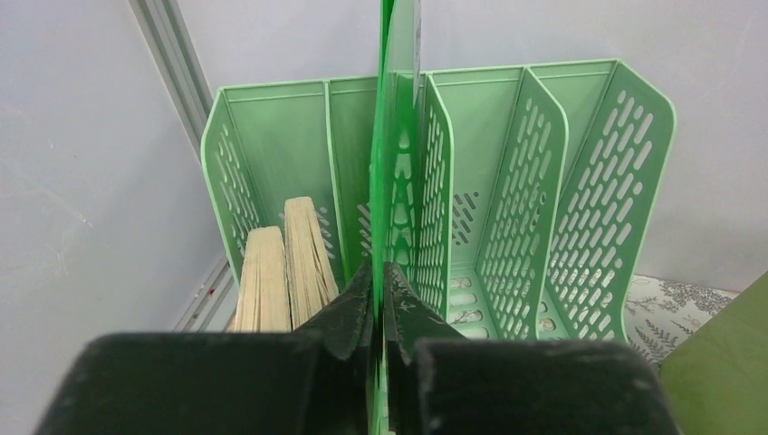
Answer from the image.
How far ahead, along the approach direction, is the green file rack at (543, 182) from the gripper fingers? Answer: Approximately 13.5 centimeters
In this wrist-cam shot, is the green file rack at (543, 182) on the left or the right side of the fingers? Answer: Right
